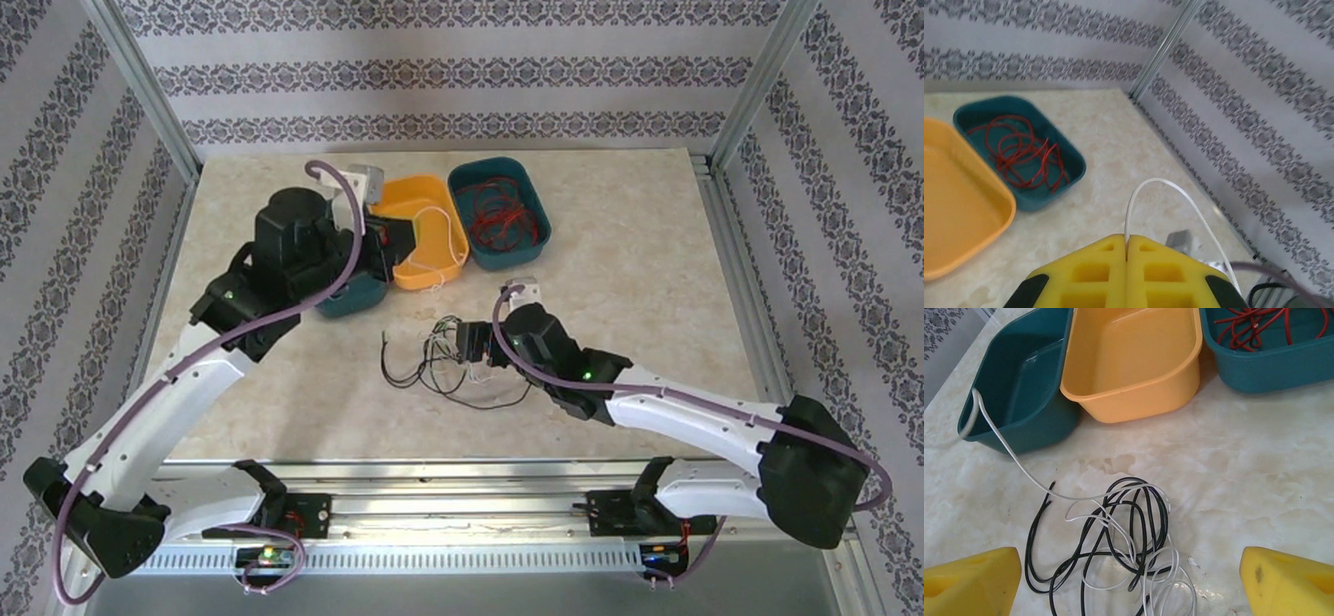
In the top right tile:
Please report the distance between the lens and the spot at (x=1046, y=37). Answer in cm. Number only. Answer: 57.8
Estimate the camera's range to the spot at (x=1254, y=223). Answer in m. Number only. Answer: 0.725
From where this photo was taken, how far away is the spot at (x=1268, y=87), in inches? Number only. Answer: 25.0
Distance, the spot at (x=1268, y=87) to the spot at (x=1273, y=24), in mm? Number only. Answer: 146
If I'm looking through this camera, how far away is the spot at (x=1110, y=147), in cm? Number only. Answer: 67.5
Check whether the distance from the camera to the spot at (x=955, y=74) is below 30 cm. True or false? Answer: false
